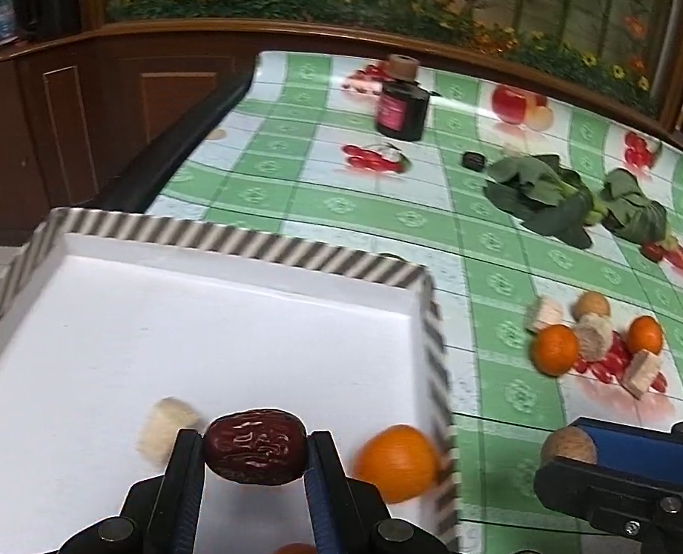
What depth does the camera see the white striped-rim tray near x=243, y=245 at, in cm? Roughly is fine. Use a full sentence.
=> Measured from the camera, the white striped-rim tray near x=243, y=245 is 25 centimeters away.
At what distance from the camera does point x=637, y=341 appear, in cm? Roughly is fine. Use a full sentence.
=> Relative to the camera, point x=637, y=341 sits at a depth of 27 centimeters.
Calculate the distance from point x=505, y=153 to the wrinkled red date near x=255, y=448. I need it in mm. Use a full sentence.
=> Between point x=505, y=153 and the wrinkled red date near x=255, y=448, the distance is 503 millimeters.
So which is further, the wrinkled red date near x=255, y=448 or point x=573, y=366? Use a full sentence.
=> Given the wrinkled red date near x=255, y=448 and point x=573, y=366, the farther one from the lens is point x=573, y=366.
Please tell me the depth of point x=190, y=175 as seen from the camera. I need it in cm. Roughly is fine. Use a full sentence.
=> The range from the camera to point x=190, y=175 is 36 centimeters.
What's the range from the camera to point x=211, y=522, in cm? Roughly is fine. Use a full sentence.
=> From the viewpoint of this photo, point x=211, y=522 is 16 centimeters away.
